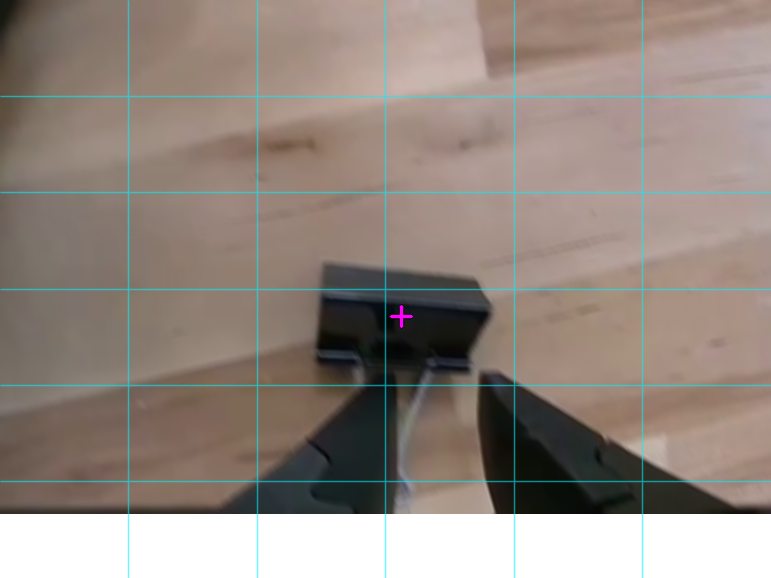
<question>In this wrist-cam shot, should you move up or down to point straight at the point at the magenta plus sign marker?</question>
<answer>Up, as the camera sees it.</answer>
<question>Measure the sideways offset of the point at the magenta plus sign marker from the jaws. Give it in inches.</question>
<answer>About 0.4 inches to the left, I think.</answer>
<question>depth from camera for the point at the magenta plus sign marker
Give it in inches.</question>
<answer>Roughly 4.1 inches from the viewpoint.</answer>
